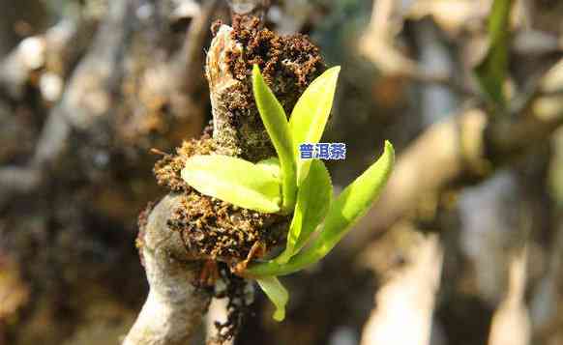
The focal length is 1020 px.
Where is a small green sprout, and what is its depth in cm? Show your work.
Pixel: (292, 184)
Edges: (255, 66), (282, 319)
Span in pixels = √((282 - 255)² + (319 - 66)²) = 254 px
True span ≈ 5.2 cm
Distance = focal length · true span / span in pixels = 1020 · 5.2 / 254 = 20.9 cm
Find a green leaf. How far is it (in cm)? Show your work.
Pixel: (338, 218)
Edges: (249, 274), (394, 160)
Span in pixels = √((394 - 249)² + (274 - 160)²) = 184 px
True span ≈ 3.8 cm
Distance = focal length · true span / span in pixels = 1020 · 3.8 / 184 = 21.1 cm
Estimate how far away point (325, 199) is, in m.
0.21
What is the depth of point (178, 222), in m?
0.22
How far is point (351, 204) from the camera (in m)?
0.21
